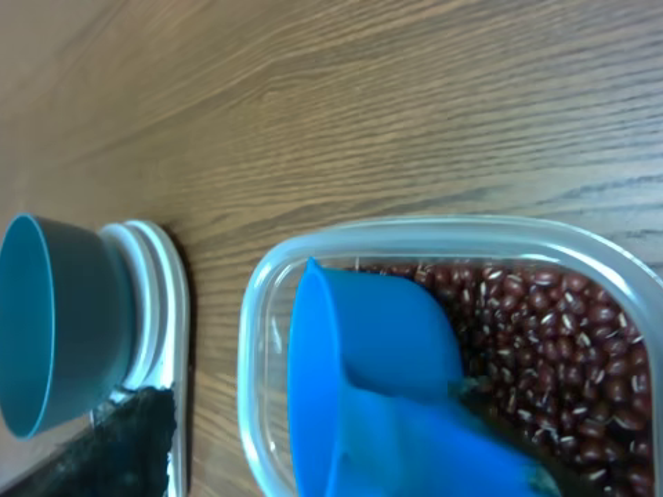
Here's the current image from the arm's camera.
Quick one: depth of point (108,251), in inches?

13.0 in from the camera.

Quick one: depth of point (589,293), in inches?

5.7 in from the camera.

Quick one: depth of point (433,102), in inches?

8.9 in from the camera.

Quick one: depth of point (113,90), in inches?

18.7 in from the camera.

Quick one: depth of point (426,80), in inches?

9.0 in from the camera.

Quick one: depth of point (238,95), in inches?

13.0 in from the camera.

